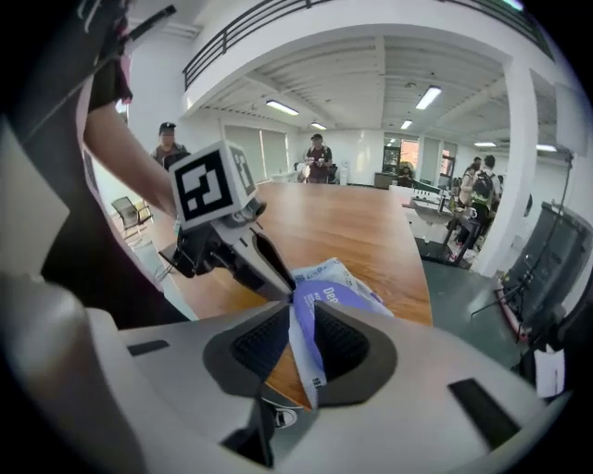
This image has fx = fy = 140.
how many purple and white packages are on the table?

there's just one purple and white package.

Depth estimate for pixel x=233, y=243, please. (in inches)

5.0 in

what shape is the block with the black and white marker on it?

a cube

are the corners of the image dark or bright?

the corners are dark, with a round fisheye-style edge around the view.

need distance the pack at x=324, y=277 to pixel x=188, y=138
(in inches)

171.4 in

